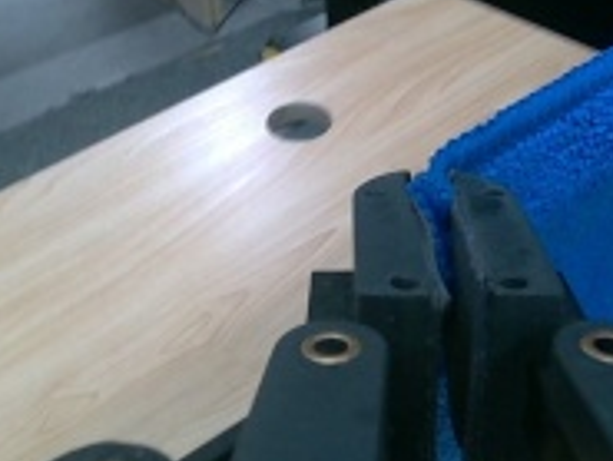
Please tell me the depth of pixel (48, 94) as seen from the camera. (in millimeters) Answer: About 1609 mm.
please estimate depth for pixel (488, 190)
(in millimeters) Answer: About 99 mm.
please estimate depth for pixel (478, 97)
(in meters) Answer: About 0.560 m.
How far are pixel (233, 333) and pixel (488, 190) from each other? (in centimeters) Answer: About 32.2 cm.
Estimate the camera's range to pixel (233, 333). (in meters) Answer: About 0.408 m.
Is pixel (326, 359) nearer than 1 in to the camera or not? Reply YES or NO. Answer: NO.
